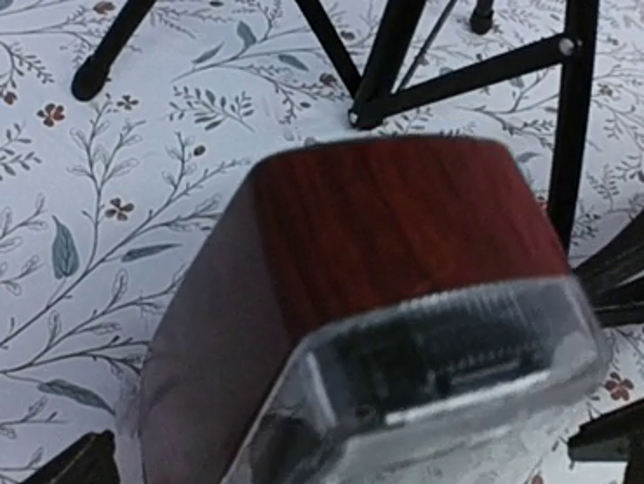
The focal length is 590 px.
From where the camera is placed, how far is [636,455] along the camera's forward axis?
89mm

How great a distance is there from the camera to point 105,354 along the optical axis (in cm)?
24.9

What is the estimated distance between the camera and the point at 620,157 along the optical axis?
395mm

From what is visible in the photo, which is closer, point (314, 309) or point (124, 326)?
point (314, 309)

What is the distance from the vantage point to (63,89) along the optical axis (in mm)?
324

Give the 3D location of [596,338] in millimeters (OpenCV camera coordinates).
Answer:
(33, 12, 66)

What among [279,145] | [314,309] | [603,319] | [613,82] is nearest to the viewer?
[314,309]

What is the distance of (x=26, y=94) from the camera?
0.316 meters

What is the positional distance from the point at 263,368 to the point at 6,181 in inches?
10.68

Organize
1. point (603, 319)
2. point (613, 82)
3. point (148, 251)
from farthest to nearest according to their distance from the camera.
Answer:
1. point (613, 82)
2. point (148, 251)
3. point (603, 319)

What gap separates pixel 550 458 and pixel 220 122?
0.253 meters

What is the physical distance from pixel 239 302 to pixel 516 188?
39 mm

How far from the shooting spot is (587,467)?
0.259 metres

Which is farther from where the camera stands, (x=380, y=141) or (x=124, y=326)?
(x=124, y=326)

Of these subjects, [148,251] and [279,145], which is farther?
[279,145]

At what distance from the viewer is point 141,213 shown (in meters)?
0.291

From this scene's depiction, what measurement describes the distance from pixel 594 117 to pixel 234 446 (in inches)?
16.50

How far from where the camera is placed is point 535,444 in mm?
72

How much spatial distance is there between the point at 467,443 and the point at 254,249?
3.3cm

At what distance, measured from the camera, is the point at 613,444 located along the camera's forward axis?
0.504 feet

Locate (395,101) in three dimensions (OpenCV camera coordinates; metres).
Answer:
(0.038, -0.072, 0.297)

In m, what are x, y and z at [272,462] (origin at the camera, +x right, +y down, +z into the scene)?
(-0.006, 0.026, 0.066)

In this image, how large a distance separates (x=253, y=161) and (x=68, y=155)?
10.2 cm
